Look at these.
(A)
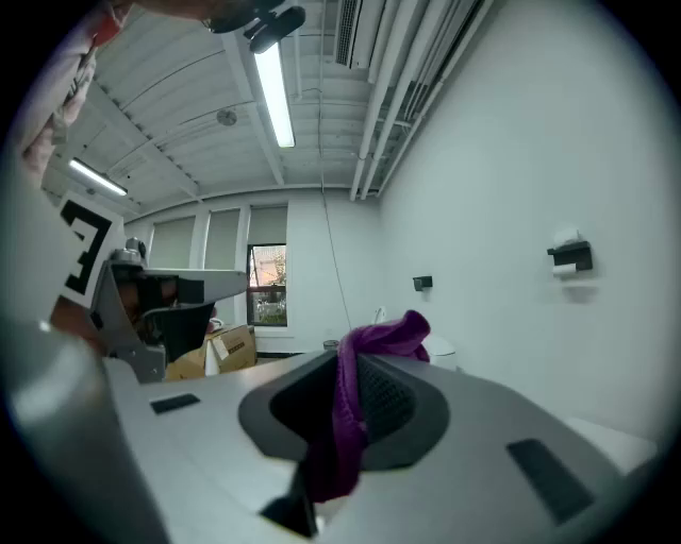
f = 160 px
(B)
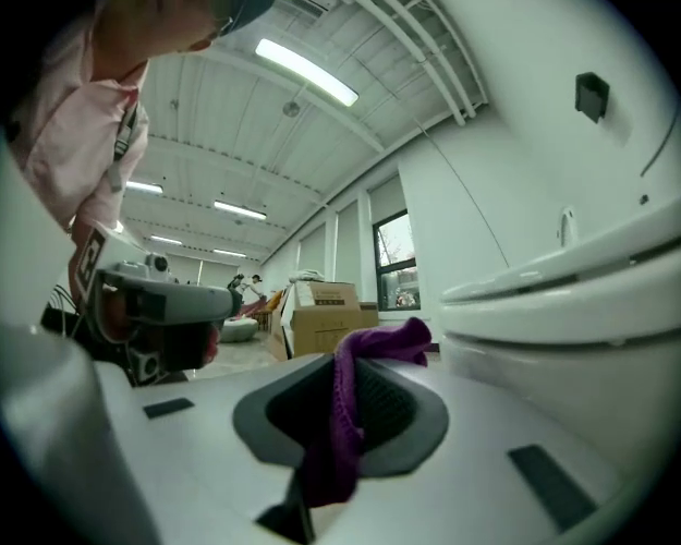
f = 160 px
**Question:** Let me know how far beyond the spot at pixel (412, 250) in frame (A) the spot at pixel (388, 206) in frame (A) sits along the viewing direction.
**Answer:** about 0.56 m

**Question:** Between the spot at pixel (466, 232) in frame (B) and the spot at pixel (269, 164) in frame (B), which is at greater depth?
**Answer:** the spot at pixel (269, 164) in frame (B)

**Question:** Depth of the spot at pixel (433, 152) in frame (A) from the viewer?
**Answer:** about 1.14 m

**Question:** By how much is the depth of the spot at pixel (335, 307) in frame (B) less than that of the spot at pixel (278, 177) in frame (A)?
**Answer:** 0.94 m

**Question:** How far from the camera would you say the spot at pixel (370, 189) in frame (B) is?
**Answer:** about 2.81 m

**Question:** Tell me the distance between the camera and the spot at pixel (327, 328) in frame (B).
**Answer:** about 1.16 m

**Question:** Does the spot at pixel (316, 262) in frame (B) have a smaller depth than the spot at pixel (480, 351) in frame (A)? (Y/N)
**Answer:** N

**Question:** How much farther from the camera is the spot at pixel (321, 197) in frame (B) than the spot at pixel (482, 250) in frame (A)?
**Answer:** 2.56 m

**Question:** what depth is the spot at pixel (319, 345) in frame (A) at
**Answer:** about 2.31 m

